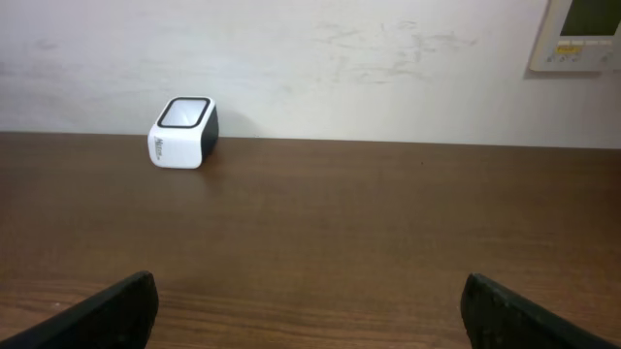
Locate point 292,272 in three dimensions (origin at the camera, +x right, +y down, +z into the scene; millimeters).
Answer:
(-16, 103, 326)

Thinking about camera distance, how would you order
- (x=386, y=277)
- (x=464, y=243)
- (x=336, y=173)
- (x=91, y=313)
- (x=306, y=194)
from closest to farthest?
(x=91, y=313)
(x=386, y=277)
(x=464, y=243)
(x=306, y=194)
(x=336, y=173)

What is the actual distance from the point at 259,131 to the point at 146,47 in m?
0.256

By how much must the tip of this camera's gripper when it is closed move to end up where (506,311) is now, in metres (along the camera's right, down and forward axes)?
(0.047, -0.002, -0.021)

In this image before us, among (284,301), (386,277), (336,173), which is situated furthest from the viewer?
(336,173)

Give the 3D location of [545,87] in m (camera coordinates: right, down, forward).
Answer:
(0.419, -0.151, 0.548)

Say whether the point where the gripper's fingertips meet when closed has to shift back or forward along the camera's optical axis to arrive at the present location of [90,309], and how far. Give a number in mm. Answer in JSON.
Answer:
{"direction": "back", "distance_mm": 27}

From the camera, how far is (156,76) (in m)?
0.600

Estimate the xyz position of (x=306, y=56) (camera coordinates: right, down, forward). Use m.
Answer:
(-0.003, -0.208, 0.560)

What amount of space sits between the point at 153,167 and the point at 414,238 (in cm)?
43.1

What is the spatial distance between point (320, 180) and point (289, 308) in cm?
23.6

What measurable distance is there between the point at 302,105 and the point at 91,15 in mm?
407

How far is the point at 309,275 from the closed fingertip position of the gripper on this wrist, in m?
0.239

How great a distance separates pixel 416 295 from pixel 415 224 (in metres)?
0.113

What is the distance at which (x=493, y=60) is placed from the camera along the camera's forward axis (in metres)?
0.533

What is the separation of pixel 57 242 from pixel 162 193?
13.6 centimetres

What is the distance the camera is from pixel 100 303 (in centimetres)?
7.1

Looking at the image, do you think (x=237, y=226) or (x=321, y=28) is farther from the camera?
(x=321, y=28)

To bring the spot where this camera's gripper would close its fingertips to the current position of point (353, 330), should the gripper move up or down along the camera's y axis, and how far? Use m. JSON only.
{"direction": "down", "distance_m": 0.100}

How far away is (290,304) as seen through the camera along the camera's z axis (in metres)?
0.292

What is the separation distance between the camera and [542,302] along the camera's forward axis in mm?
291

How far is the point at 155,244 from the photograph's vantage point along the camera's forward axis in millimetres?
365

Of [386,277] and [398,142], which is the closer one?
[386,277]

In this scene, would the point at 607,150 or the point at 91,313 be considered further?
the point at 607,150

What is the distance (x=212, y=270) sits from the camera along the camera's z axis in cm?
33.0

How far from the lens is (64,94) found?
63.6 cm

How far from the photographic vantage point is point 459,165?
536mm
